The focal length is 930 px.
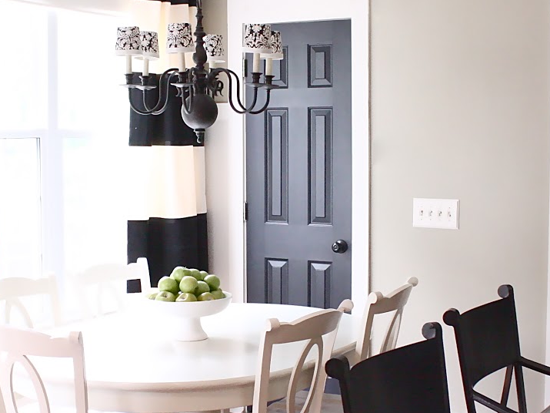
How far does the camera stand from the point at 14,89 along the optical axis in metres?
4.07

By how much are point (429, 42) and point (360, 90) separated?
0.40 meters

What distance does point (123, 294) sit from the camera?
3980mm

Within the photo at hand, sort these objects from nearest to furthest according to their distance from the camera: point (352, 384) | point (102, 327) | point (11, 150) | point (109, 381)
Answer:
point (352, 384), point (109, 381), point (102, 327), point (11, 150)

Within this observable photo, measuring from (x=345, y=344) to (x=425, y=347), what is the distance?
1.03 meters

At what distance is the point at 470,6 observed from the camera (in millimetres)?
4320

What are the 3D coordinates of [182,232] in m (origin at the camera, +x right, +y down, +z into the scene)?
(-0.47, 0.13, 4.68)

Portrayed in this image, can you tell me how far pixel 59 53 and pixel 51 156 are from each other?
48 cm

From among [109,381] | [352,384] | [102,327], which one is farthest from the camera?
[102,327]

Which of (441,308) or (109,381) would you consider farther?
(441,308)

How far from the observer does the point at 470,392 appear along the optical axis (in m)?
2.40

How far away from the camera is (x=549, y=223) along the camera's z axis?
419 cm

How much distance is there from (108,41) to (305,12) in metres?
0.99

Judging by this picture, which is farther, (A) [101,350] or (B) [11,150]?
(B) [11,150]

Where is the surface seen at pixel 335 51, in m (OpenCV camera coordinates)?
(0.29, -0.77, 4.63)

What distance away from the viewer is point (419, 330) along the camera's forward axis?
4575mm

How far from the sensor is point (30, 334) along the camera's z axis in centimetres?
247

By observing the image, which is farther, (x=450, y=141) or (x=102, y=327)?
(x=450, y=141)

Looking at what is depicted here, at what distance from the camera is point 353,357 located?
318 cm

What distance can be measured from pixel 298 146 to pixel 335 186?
11.3 inches

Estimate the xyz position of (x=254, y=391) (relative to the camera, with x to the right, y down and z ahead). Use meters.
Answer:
(-0.06, 0.54, 2.73)

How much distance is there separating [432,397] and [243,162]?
2.85m

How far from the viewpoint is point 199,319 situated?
3193mm
